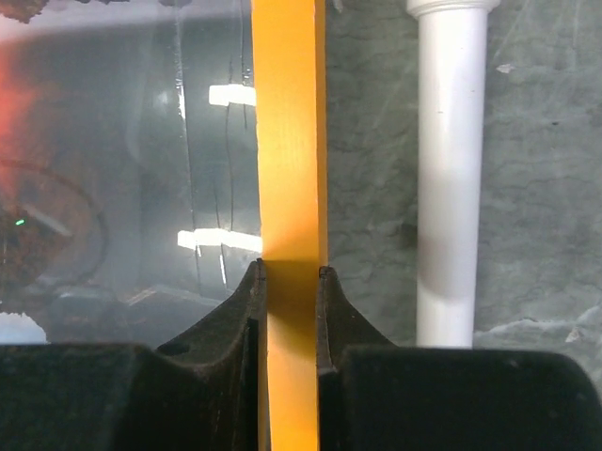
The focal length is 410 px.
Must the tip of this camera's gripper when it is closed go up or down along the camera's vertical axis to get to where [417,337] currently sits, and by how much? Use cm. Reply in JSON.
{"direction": "down", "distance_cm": 3.6}

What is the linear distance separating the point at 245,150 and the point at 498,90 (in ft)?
0.379

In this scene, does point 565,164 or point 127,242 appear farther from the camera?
point 127,242

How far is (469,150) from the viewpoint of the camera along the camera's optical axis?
0.518 feet

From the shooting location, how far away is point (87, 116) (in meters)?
0.197

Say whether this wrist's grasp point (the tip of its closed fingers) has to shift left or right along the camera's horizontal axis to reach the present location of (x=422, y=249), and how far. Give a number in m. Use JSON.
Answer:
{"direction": "right", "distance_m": 0.055}

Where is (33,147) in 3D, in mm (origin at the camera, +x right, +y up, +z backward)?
(-133, 39, -205)

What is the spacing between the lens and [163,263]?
0.216 metres

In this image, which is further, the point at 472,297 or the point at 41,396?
the point at 472,297

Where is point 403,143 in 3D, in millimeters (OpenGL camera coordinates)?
(47, 37, -184)

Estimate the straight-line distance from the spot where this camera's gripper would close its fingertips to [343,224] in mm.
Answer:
56

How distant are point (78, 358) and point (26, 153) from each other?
214 millimetres

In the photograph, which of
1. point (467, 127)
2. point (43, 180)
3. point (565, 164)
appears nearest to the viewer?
point (467, 127)

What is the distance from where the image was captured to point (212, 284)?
0.216 meters

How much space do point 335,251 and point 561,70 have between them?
0.415 feet

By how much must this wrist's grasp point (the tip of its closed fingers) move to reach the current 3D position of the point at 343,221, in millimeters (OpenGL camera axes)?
(22, 20, -48)

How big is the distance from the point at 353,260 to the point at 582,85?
12.6 centimetres

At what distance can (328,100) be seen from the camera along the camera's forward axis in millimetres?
183

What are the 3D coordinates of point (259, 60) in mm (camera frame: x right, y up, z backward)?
(-13, 51, -127)

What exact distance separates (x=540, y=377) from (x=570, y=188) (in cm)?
18.2

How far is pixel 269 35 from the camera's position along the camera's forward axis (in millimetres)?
125

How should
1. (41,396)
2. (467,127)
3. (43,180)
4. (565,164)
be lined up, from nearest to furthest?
(41,396)
(467,127)
(565,164)
(43,180)

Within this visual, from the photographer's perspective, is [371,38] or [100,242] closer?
[371,38]

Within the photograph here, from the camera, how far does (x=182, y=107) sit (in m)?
0.191

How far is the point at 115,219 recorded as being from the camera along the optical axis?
0.694 feet

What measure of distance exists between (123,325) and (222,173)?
0.106 m

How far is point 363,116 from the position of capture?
183mm
